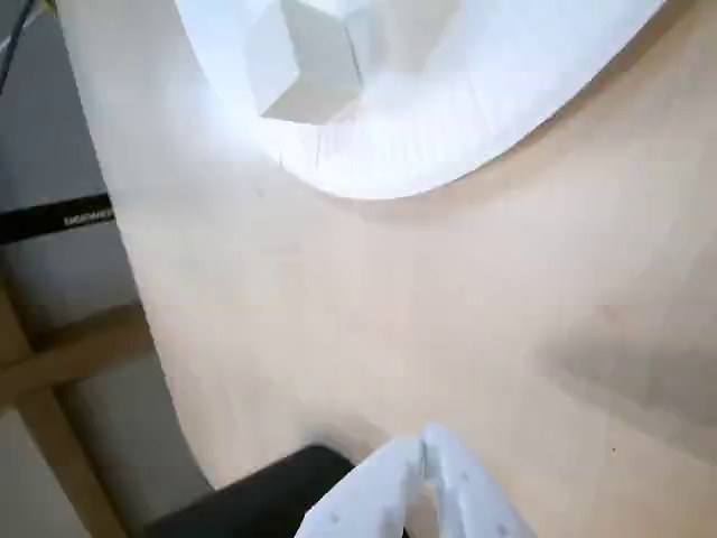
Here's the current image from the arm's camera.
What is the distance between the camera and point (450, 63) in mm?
That's 143 mm.

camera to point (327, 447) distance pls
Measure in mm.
Somewhere near 263 mm.

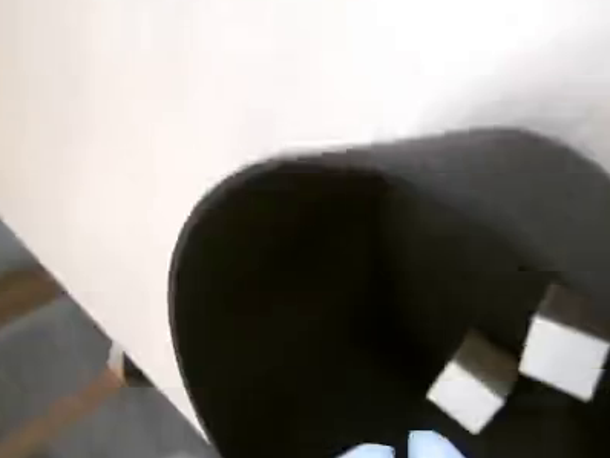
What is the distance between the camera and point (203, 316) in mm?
That's 208 mm.

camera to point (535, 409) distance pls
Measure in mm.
Somewhere near 273 mm.

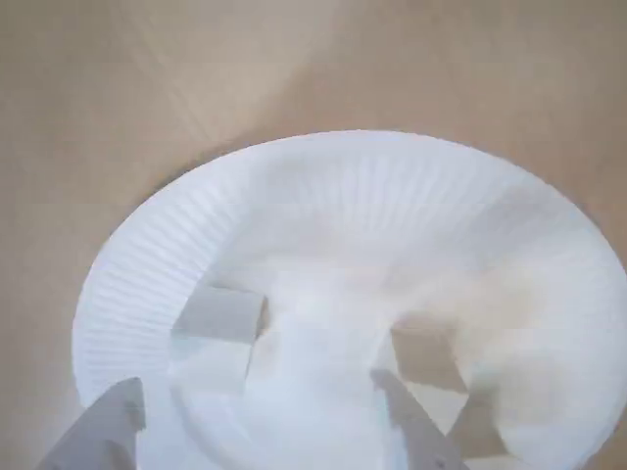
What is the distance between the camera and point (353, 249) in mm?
That's 157 mm.

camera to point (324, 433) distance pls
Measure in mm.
Somewhere near 189 mm.

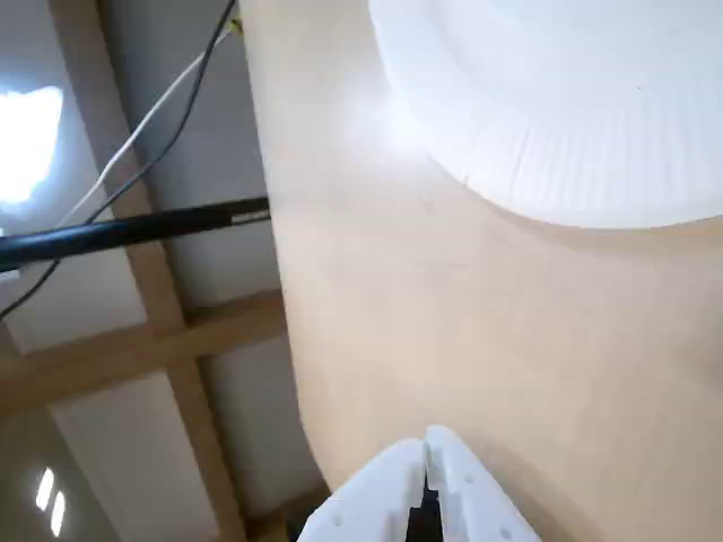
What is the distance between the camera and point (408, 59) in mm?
That's 220 mm.

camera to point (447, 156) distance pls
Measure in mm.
Somewhere near 214 mm.

